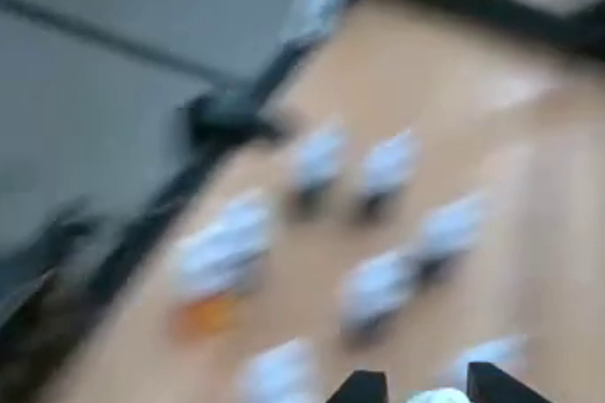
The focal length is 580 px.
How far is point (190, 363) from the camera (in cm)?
22.5
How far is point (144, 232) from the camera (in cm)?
26.3
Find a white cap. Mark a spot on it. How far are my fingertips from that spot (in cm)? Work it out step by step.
Where the fingertips would meet: at (428, 384), depth ≈ 10.9 cm
White cap: at (377, 285), depth ≈ 22.3 cm
Forward = object depth - fingertip depth = 22.3 - 10.9 = 11.4 cm
Right of the fingertips ≈ -0.8 cm
Down from the fingertips ≈ -1.9 cm
Distance = sqrt(forward^2 + right^2 + down^2) = sqrt(11.4^2 + (-0.8)^2 + (-1.9)^2) = 11.6 cm
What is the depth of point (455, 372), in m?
0.252
